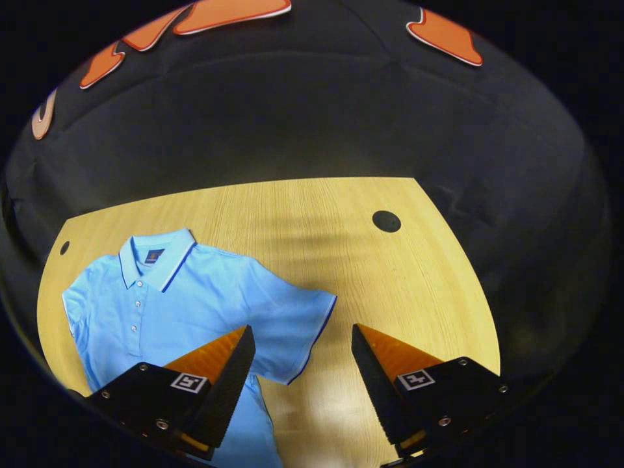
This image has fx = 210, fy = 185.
Which is closest to the camera between the wooden table seen at x=336, y=221 and the light blue polo shirt seen at x=173, y=299?
=> The light blue polo shirt
Calculate the distance from the surface at x=312, y=283 to the light blue polo shirt seen at x=173, y=299. (in inches)
=> About 8.0 in
Identify the one closer to the camera: the surface at x=350, y=106 or the surface at x=283, y=146.
=> The surface at x=350, y=106
Is the surface at x=379, y=225 nearer to the point the photo was taken from than the surface at x=312, y=283? Reply YES or NO.
=> NO
Which would the camera see as farther away: the surface at x=303, y=270 or the surface at x=323, y=201?
=> The surface at x=323, y=201
How distant is the surface at x=323, y=201 from the wooden table seen at x=336, y=221, in inches?
=> About 2.2 in
The surface at x=165, y=174 — depth, in inches?
=> About 12.8 in
